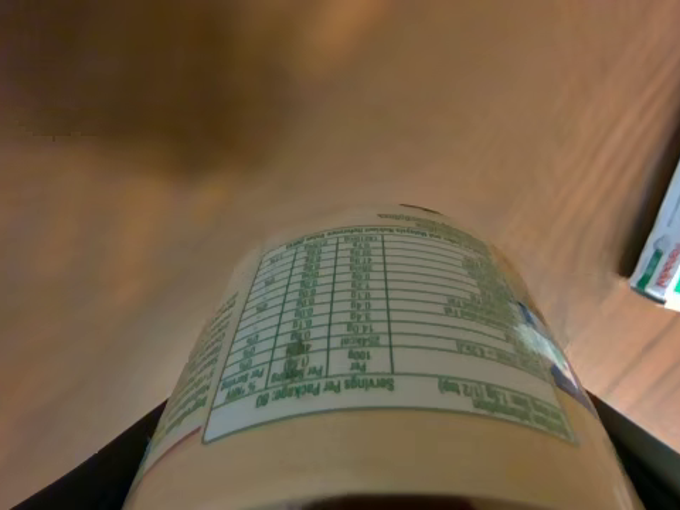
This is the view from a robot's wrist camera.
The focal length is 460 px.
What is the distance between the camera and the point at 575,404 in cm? 6
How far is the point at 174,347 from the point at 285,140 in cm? 9
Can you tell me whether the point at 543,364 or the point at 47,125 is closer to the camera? point at 543,364
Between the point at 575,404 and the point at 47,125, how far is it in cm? 17
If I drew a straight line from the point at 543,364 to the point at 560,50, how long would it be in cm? 18
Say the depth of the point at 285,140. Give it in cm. 18
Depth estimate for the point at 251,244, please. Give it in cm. 18
